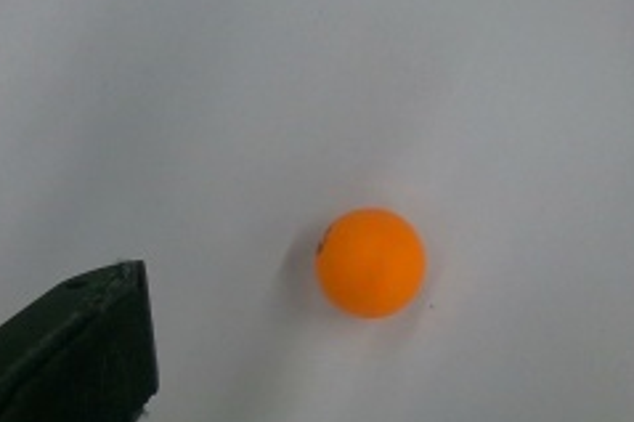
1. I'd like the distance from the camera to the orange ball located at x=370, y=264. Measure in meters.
Roughly 0.199 meters.
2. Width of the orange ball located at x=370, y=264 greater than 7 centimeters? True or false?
False.
